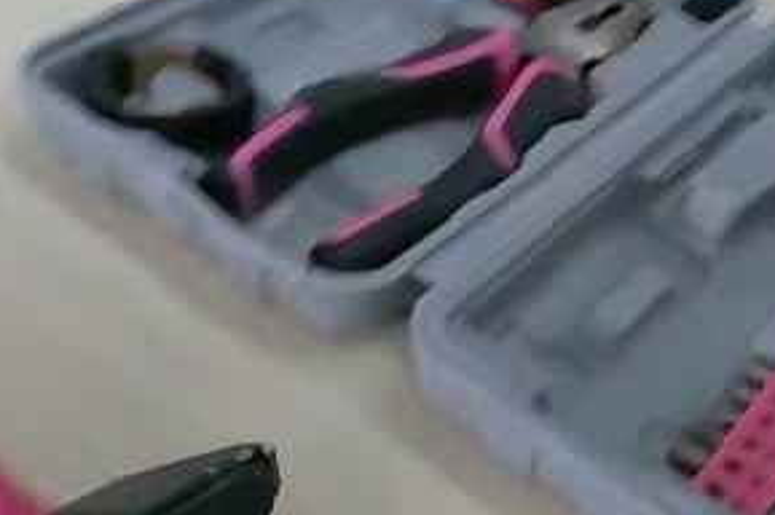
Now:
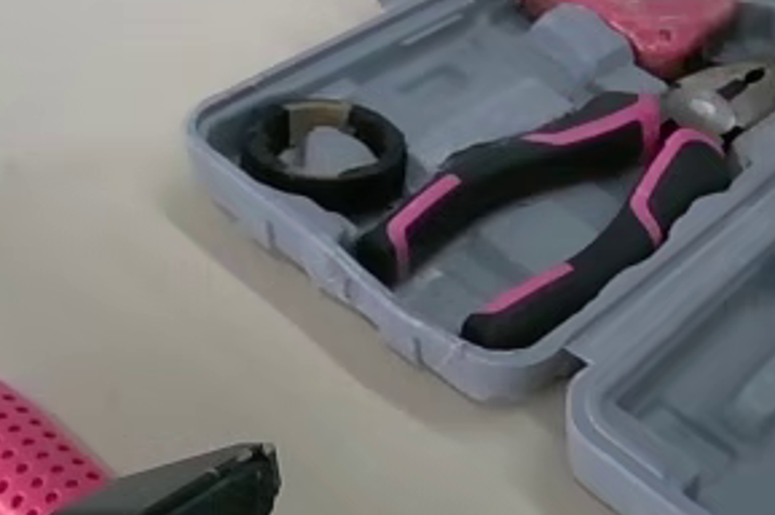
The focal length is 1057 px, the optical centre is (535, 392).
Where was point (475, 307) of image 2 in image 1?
[324, 234]
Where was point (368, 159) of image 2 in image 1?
[215, 95]
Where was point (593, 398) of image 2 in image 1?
[441, 316]
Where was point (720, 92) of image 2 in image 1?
[577, 26]
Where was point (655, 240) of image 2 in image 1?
[508, 166]
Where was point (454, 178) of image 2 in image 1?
[303, 111]
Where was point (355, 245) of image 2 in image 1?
[200, 178]
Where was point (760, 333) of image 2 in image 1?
[614, 255]
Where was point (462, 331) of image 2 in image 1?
[309, 255]
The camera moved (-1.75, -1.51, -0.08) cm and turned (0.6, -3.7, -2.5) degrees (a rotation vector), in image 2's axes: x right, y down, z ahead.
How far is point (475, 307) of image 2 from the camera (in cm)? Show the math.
Match in image 1: (324, 234)
Lens distortion: small
Corrected for the turn = (324, 234) rotated by (-0.6, 3.7, 2.5) degrees = (401, 239)
Disparity in x = 401 - 475 = -74 px
Pixels from centre = 401 - 535 = -134 px
Depth = (focal length * move right - pixels from centre * move ahead) / disparity = (1057 * (-1.75) - (-134) * (-0.08)) / (-74) = (-1849.75 - 10.72) / (-74) = -1860.47 / (-74) = 25.1 cm
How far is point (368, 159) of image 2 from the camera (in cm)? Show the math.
Match in image 1: (215, 95)
Lens distortion: small
Corrected for the turn = (215, 95) rotated by (-0.6, 3.7, 2.5) degrees = (302, 100)
Disparity in x = 302 - 368 = -66 px
Pixels from centre = 302 - 535 = -233 px
Depth = (focal length * move right - pixels from centre * move ahead) / disparity = (1057 * (-1.75) - (-233) * (-0.08)) / (-66) = (-1849.75 - 18.64) / (-66) = -1868.39 / (-66) = 28.3 cm
